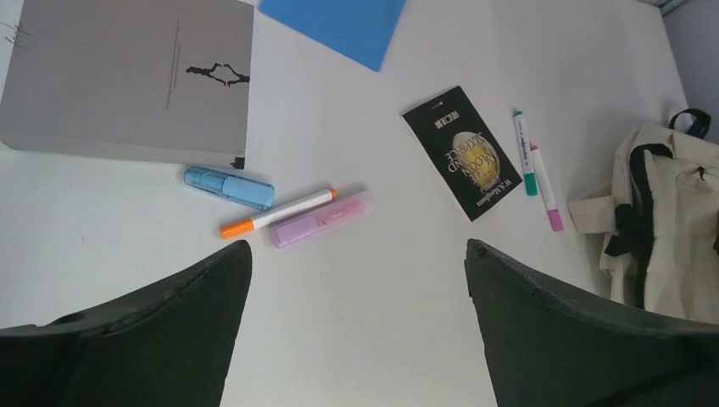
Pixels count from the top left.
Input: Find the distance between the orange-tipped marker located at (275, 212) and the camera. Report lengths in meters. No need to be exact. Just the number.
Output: 0.36
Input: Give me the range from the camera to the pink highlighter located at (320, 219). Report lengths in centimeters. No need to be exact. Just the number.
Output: 38
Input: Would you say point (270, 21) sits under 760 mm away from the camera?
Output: yes
